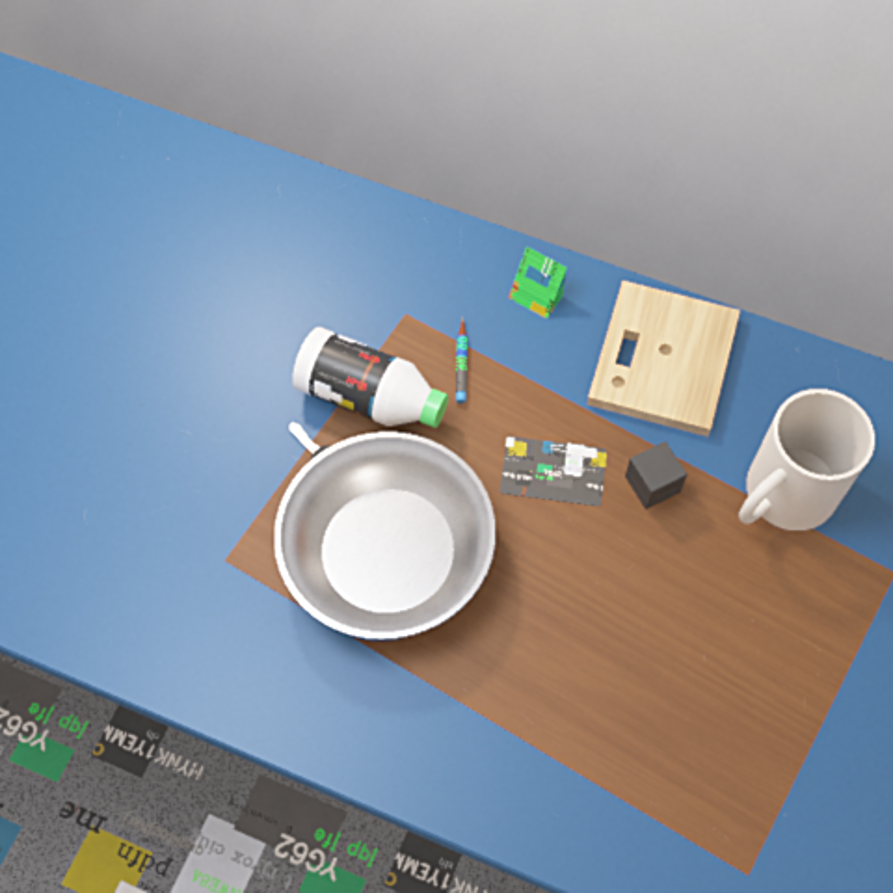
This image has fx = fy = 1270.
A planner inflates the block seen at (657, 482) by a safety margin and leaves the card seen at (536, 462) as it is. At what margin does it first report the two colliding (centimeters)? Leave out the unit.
2

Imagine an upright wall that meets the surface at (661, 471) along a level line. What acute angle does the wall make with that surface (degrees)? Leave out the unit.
90

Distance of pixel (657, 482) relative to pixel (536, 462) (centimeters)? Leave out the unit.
11

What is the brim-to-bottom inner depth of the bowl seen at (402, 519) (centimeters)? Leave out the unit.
4

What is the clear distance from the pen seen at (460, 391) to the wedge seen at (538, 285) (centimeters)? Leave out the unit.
5

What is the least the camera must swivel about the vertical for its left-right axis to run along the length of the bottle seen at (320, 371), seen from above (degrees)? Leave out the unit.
24

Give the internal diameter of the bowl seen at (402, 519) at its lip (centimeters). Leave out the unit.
17

